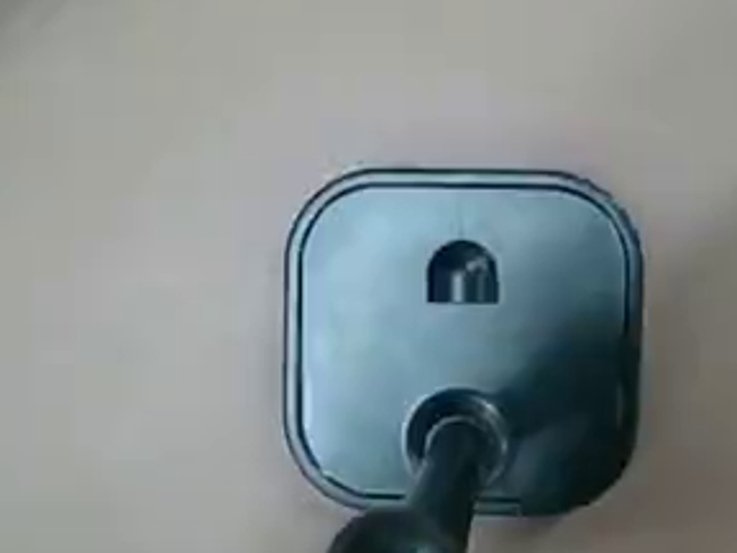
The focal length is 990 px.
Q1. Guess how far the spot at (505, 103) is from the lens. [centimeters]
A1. About 36.0 cm.

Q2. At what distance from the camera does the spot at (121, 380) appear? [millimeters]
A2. About 377 mm.

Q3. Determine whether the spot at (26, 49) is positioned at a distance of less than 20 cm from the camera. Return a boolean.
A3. False

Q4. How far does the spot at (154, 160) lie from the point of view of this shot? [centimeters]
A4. About 37.4 cm.

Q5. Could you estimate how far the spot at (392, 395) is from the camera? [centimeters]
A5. About 35.0 cm.

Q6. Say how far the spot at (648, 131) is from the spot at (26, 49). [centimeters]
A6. About 22.9 cm.

